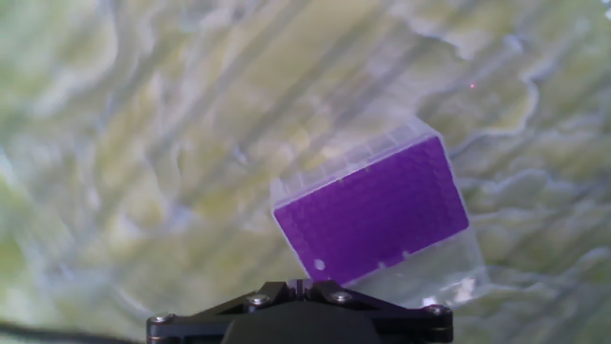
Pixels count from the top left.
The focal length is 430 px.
Give me the range from the camera to the spot at pixel (48, 212). Give it in centimeters. Number only.
=> 31.1
Let me know the depth of the spot at pixel (422, 263). Give it in centimeters. Number only.
=> 37.1
How far apart, point to point, are the spot at pixel (143, 280) and the spot at pixel (456, 40), in centimeters? Number only.
=> 29.5
What's the straight distance from the spot at pixel (532, 75) over to the spot at pixel (422, 263), in centimeters? Number only.
=> 17.2
Compute the depth of the spot at pixel (532, 75) in camera coordinates. Give it in centimeters. Number only.
=> 31.3
Based on this photo, what's the distance between the spot at pixel (48, 212) and the spot at pixel (114, 164), in centimeters? Number only.
=> 6.2
